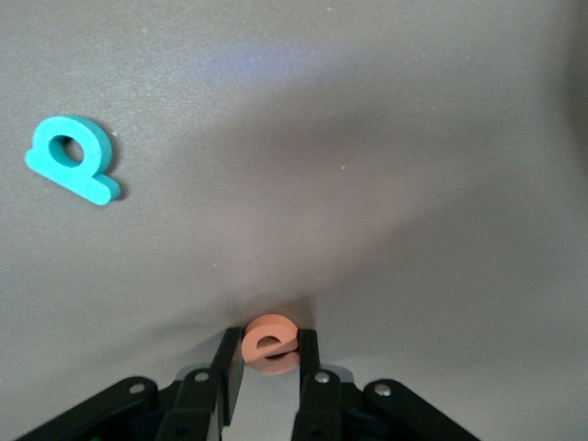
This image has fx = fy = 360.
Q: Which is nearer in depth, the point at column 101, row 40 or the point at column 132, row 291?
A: the point at column 101, row 40
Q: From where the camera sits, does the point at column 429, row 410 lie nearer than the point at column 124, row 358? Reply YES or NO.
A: YES
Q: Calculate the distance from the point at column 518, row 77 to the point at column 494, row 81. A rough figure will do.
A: 9 millimetres
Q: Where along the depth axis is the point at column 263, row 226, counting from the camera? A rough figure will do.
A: 144 millimetres
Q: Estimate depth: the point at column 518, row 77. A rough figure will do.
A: 131 millimetres
